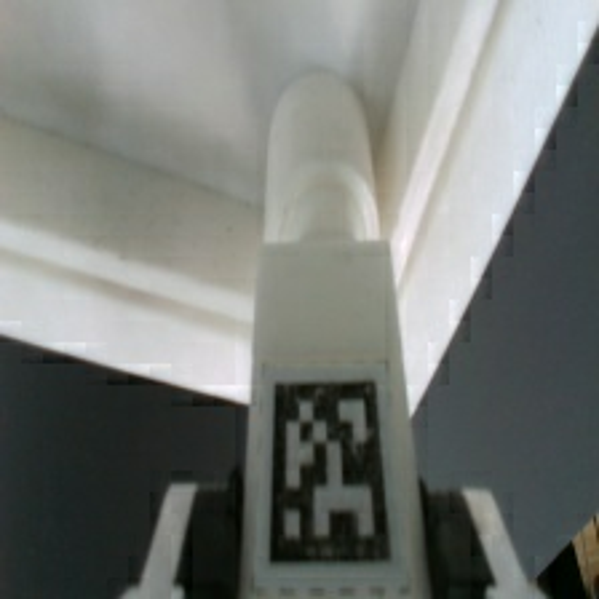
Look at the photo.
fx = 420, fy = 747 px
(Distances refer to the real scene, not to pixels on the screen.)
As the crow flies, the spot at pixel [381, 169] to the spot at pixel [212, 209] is 0.06 m.
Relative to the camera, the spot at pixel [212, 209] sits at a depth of 0.14 m.
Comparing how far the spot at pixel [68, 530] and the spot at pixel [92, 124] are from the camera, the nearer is the spot at pixel [92, 124].
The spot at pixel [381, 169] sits 0.13 m from the camera.
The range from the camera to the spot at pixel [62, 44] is 0.12 m.
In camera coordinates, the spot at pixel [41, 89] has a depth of 0.13 m.
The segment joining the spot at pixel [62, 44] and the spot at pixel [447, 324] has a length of 0.12 m.
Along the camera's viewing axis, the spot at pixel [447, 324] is 0.13 m out.
